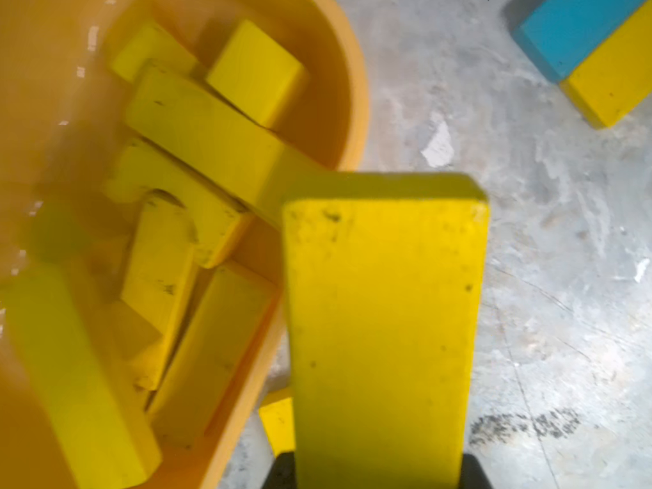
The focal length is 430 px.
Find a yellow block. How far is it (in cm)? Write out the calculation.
Location: (384, 237)
Opposite edges: (292, 386), (468, 386)
Apparent size = 468 − 292 = 176 px
Actual size ≈ 2.6 cm
Distance from the camera = focal length × actual size ÷ apparent size = 430 × 2.6 ÷ 176 = 6.4 cm
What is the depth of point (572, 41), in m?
0.187
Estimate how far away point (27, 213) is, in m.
0.221
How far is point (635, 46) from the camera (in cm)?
18.6
